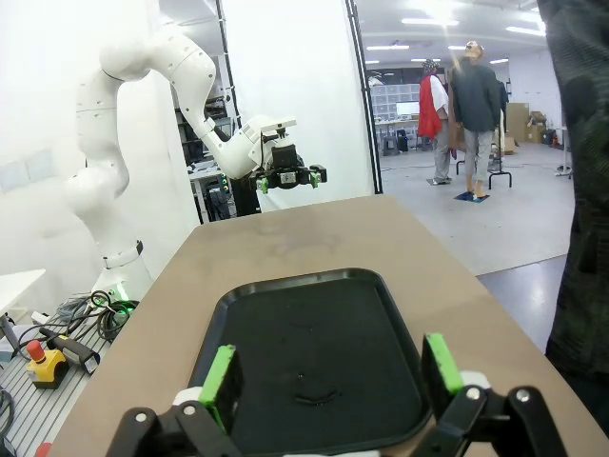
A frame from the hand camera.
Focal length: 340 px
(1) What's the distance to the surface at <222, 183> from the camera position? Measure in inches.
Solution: It's about 120.0in away.
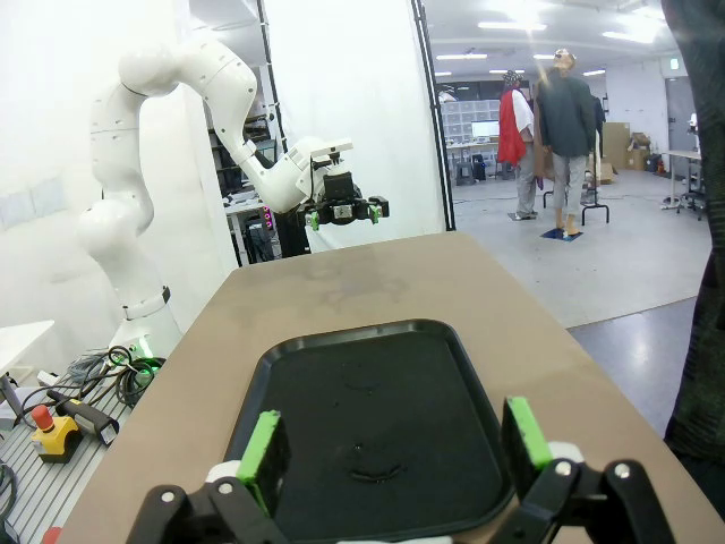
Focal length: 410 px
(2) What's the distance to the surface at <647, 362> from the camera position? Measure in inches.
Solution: It's about 65.5in away.
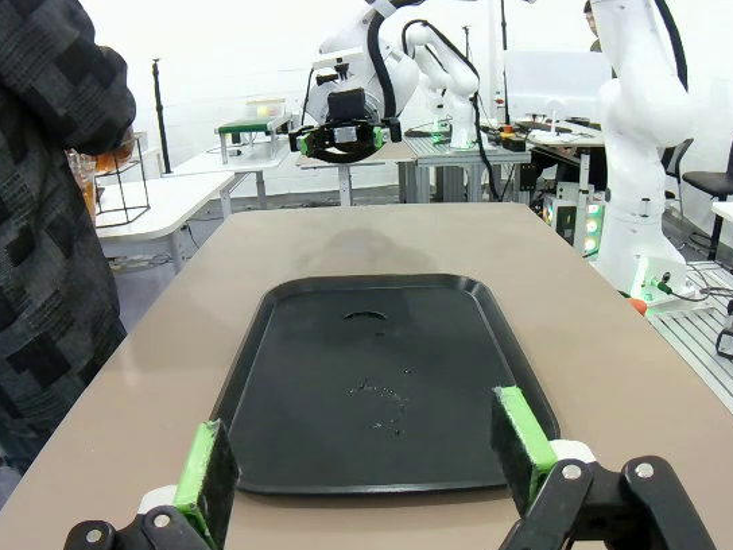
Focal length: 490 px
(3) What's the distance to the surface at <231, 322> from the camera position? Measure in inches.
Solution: It's about 21.2in away.
